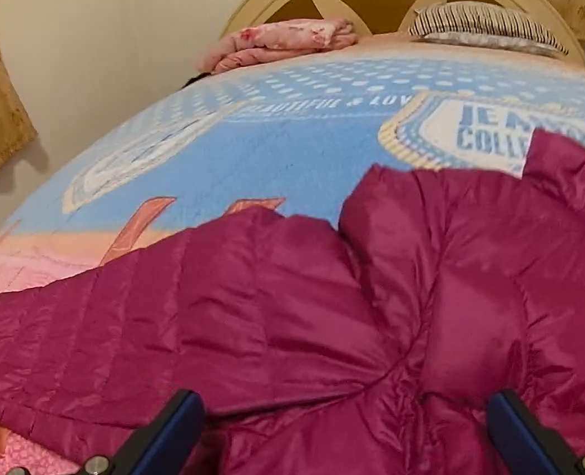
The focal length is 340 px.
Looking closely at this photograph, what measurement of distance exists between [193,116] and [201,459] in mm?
632

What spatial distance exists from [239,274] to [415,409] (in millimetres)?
102

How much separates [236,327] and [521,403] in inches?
4.47

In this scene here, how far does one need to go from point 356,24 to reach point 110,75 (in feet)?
4.013

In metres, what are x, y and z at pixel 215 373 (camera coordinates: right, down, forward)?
(-0.032, 0.053, 0.125)

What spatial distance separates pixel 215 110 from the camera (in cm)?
60.4

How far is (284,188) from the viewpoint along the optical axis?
0.279 m

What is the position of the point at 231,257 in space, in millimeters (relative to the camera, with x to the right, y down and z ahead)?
(-32, 10, 176)

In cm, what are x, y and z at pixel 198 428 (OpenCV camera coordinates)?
(-3.4, 6.2, 9.8)

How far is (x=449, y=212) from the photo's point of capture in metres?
0.166

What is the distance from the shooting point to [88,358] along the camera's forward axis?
6.28 inches

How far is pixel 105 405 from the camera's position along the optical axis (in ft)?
0.416

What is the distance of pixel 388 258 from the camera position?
0.145m

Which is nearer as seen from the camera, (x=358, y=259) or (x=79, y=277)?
(x=358, y=259)

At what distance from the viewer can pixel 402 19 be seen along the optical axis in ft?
3.991

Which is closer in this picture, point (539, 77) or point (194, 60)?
point (539, 77)

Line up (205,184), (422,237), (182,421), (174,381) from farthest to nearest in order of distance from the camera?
(205,184) → (422,237) → (174,381) → (182,421)

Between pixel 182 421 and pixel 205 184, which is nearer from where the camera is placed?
pixel 182 421

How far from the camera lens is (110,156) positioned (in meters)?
0.580

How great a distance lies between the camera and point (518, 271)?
0.429 feet

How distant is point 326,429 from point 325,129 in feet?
1.121

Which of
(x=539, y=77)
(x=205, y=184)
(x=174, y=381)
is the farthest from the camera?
(x=539, y=77)

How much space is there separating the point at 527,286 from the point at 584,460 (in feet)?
0.295
